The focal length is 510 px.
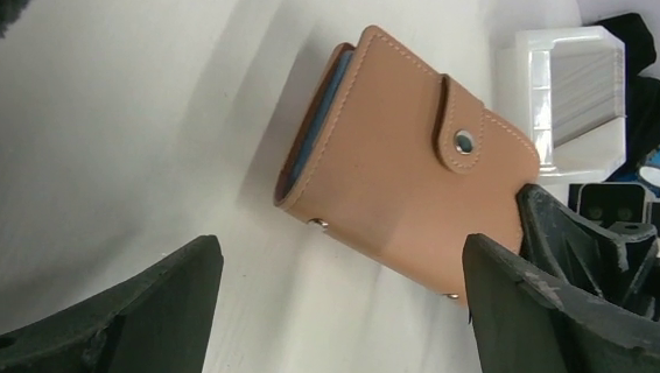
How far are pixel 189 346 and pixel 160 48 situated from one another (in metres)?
0.093

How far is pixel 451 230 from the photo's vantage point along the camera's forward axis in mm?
194

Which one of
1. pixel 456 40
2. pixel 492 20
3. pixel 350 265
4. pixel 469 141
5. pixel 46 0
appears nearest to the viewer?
pixel 46 0

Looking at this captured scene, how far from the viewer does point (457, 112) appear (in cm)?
19.8

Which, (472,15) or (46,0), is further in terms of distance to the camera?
(472,15)

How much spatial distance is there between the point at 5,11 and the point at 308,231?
0.134 meters

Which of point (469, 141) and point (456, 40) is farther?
point (456, 40)

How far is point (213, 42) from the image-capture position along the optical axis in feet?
0.581

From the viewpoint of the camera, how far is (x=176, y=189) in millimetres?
165

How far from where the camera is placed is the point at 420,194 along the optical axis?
18.8 cm

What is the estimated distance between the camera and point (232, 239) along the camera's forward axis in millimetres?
185

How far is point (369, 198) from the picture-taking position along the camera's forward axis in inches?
6.93

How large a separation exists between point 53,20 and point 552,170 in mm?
362

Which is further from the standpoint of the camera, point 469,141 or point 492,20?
point 492,20

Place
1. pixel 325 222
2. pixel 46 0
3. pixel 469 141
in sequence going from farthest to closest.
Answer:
1. pixel 469 141
2. pixel 325 222
3. pixel 46 0

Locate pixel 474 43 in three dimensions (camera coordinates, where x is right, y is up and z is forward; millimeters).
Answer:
(109, 108, 375)

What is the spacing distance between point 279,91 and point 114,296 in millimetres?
124

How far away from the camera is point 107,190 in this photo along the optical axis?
14.6cm

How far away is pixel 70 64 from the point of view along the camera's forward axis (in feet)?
0.450

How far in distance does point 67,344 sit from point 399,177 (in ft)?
0.426

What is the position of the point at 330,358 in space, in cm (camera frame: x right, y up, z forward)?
(0.0, -7.9, 23.3)

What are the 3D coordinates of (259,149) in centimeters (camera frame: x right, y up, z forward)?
(-2.7, 1.4, 19.5)
